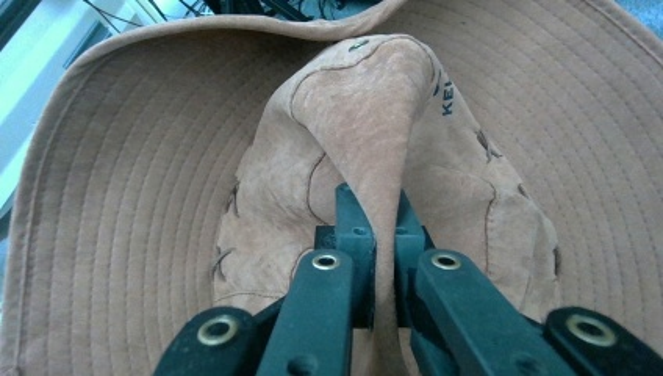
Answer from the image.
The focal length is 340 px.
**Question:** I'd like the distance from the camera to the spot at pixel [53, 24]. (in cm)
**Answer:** 104.4 cm

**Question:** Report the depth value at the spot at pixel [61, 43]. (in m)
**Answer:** 1.083 m

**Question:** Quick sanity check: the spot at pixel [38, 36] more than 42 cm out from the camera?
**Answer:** yes

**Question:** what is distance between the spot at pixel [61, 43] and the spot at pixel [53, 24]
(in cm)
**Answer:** 5.7 cm

